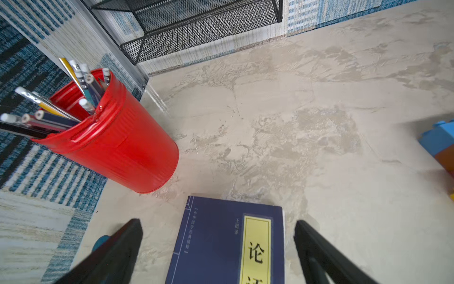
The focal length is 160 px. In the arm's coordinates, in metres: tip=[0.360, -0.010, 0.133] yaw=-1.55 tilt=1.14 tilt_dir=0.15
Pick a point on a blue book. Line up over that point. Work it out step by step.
Blue book: at (220, 246)
Spot straight below the gripper: (245, 245)
Offset right in the image ~ -0.027 m
Offset up in the image ~ 0.001 m
Image right, in the arm's axes = (cos(yaw), sin(yaw)) = (cos(-1.55), sin(-1.55)) = (0.021, -1.000)
Image up, in the arm's axes = (-sin(yaw), cos(yaw)) = (1.000, 0.021)
Move = offset right * image right + offset up * image up = -0.027 * (0.021, -1.000) + 0.001 * (1.000, 0.021) = (0.000, 0.027) m
New position = tip + move = (0.360, -0.010) + (0.000, 0.027) = (0.360, 0.017) m
Length of the move = sqrt(0.000**2 + 0.027**2) = 0.027 m
Lined up to begin with (within 0.02 m)? 0.027 >= 0.02, so no
